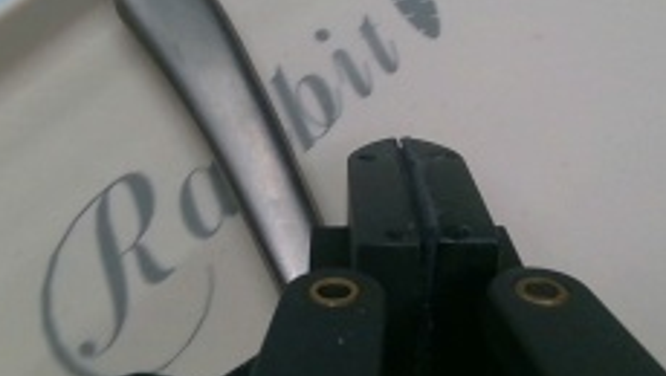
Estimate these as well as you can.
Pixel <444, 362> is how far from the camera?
It's about 3.3 inches away.

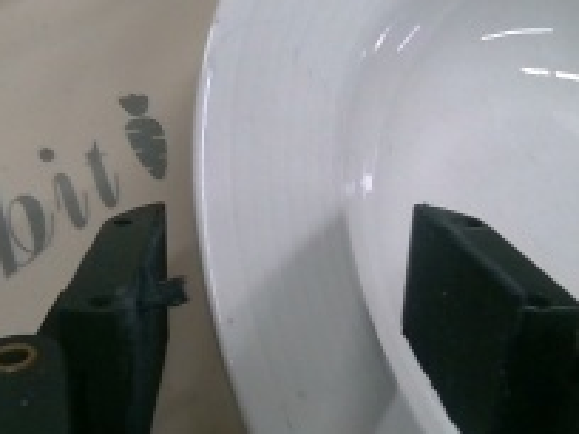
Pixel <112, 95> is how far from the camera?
It's about 5.1 inches away.

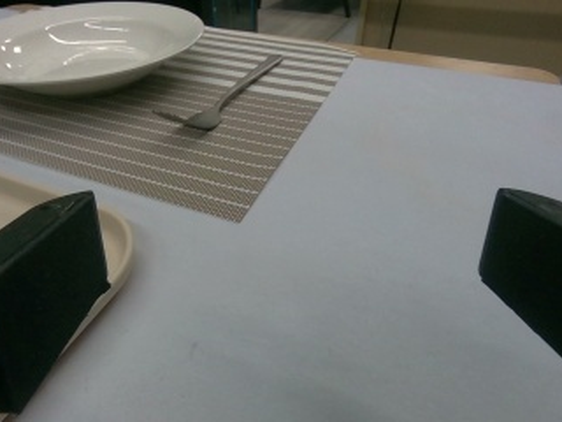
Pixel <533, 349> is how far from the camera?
It's about 5.8 inches away.

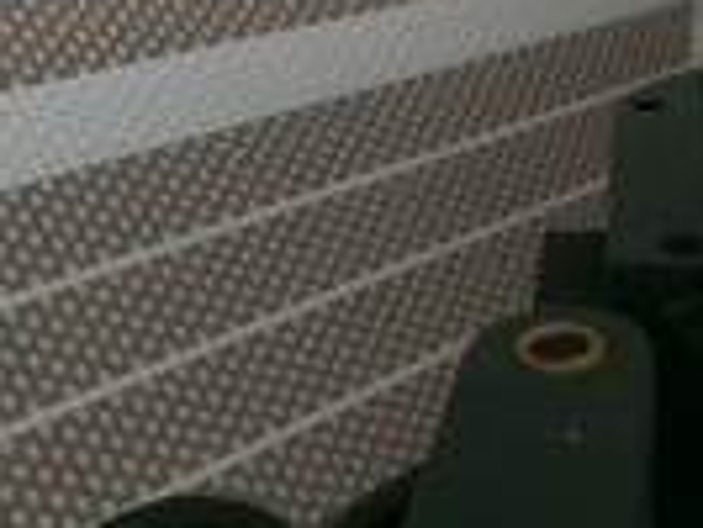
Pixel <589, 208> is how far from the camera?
It's about 6.7 inches away.

